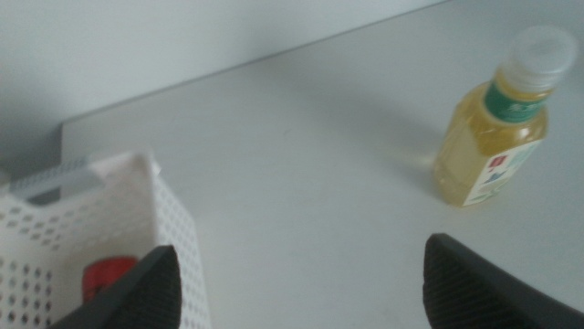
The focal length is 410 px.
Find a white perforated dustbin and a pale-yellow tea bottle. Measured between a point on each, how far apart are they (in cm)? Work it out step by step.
White perforated dustbin: pixel (173, 215), depth ≈ 38.1 cm
Pale-yellow tea bottle: pixel (494, 128), depth ≈ 31.0 cm
Difference across the image ≈ 27.1 cm
Depth difference = 38.1 − 31.0 = 7.1 cm
Straight-line distance = √(difference across the image² + depth difference²) = √(27.1² + 7.1²) = 28.0 cm
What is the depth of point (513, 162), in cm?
34.0
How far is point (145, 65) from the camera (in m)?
0.52
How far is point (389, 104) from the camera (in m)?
0.50
